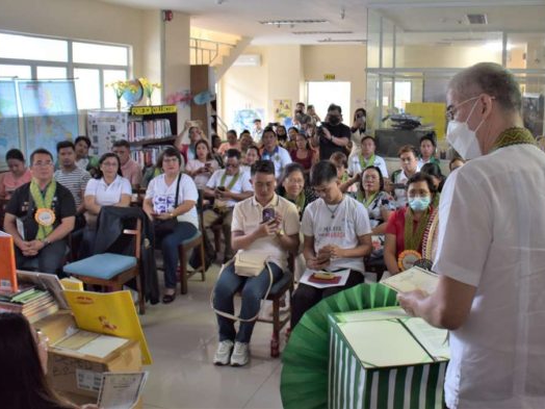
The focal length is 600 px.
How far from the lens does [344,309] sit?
2.06m

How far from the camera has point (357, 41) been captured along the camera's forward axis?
50.8ft

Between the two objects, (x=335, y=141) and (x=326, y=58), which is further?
(x=326, y=58)

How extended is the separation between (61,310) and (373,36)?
684 cm

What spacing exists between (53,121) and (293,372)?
6.36 meters

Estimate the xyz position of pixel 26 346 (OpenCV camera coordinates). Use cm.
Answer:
(-69, 40, 172)

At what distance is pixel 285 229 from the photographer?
4133 mm

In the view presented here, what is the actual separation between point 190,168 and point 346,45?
11496mm

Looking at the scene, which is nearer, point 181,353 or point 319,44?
point 181,353

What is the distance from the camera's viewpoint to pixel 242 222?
4.21m

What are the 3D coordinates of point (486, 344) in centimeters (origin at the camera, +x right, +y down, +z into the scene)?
(51, 34, 141)

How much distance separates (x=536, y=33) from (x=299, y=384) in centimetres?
797

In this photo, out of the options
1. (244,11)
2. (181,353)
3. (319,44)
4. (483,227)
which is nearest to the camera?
(483,227)

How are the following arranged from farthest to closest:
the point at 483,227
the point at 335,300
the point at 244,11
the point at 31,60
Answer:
the point at 244,11, the point at 31,60, the point at 335,300, the point at 483,227

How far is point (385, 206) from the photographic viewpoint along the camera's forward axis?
488 cm

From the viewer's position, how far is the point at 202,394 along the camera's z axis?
3.53 meters

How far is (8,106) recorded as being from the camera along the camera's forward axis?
6954 millimetres

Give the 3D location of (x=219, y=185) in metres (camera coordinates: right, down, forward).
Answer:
(-0.56, -0.20, 6.42)

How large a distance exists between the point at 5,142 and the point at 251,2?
4.02 metres

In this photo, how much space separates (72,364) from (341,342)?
1310mm

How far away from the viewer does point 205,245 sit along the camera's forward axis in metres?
6.08

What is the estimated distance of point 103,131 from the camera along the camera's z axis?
813cm

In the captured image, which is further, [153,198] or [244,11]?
[244,11]
